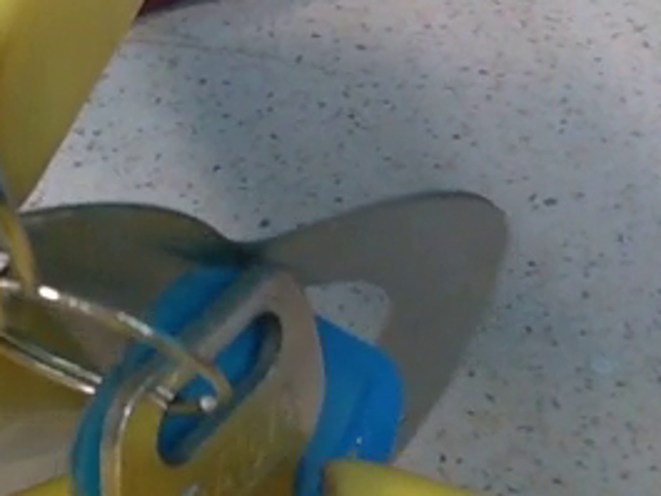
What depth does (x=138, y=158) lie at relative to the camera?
13.26 inches

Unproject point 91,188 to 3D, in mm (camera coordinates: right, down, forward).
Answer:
(-81, -20, 325)

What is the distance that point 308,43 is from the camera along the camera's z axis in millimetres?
383

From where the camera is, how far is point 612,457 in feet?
1.01

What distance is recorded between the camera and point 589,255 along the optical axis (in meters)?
0.35

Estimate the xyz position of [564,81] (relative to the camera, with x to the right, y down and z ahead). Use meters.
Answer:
(0.093, -0.067, 0.398)

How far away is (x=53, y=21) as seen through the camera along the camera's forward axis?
58mm

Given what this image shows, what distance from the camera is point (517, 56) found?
401 millimetres

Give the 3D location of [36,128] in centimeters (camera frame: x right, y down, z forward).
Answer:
(-1.9, -0.8, 6.1)

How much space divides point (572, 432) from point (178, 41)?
7.79 inches

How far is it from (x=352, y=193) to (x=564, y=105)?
0.10 metres

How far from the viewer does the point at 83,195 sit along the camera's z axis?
32.3cm

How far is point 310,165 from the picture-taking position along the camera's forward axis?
349 millimetres

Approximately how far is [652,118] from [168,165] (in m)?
0.19

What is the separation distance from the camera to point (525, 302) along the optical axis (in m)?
0.34

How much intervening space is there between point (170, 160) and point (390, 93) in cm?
9.2
